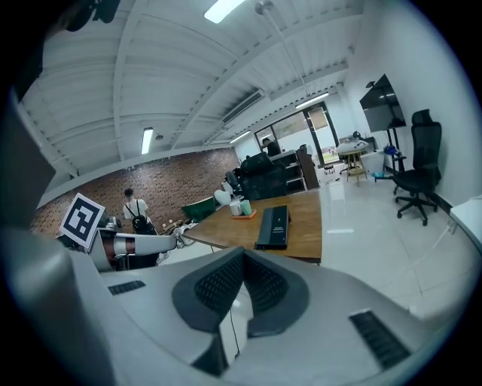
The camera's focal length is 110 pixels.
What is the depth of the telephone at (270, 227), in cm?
44.4
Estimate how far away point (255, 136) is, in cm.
484.0
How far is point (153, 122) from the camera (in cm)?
198.3
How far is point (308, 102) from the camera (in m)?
2.711
